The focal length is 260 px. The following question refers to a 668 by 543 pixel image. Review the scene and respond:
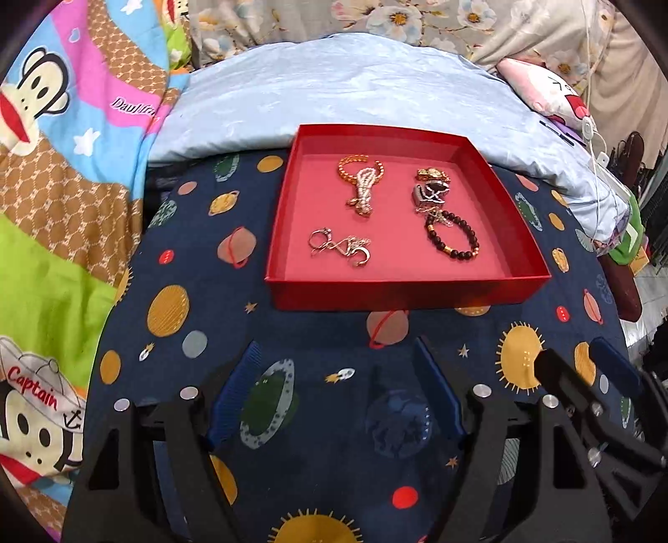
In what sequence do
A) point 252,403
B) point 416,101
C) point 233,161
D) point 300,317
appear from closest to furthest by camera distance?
point 252,403, point 300,317, point 233,161, point 416,101

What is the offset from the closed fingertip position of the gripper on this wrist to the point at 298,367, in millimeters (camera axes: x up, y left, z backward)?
(-38, 27, -55)

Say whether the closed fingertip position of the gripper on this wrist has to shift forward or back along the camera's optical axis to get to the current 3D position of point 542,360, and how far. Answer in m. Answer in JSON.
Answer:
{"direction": "back", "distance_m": 0.040}

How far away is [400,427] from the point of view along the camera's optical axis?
0.526ft

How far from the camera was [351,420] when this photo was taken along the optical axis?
16.4 cm

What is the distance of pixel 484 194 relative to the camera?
27.5cm

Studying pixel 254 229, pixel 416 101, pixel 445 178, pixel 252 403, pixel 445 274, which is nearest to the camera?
pixel 252 403

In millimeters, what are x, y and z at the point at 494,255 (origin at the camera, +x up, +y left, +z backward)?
(17, -176, -243)

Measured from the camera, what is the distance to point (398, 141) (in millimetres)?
315

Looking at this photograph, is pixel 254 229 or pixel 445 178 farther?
pixel 445 178

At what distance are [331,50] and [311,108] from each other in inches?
23.91

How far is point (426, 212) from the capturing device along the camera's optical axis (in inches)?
10.79

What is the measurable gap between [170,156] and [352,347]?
0.379 meters

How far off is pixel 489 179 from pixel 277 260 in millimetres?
265

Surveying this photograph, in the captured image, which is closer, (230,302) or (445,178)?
(230,302)

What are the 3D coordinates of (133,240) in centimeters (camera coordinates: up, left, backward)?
(4.4, 28.8, -28.4)

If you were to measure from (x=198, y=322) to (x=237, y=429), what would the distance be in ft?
0.325

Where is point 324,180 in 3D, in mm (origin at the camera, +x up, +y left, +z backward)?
(112, 12, -303)

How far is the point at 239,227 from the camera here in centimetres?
26.2

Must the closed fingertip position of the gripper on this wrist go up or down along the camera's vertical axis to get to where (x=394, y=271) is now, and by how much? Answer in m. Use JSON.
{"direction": "up", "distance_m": 0.035}

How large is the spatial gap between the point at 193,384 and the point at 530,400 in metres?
0.293

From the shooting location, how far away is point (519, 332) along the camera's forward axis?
0.195m

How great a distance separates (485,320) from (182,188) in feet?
1.348

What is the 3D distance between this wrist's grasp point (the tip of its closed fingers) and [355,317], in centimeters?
8.0

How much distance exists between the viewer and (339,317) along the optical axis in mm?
208

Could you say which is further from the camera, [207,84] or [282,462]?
[207,84]

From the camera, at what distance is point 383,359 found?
18.9cm
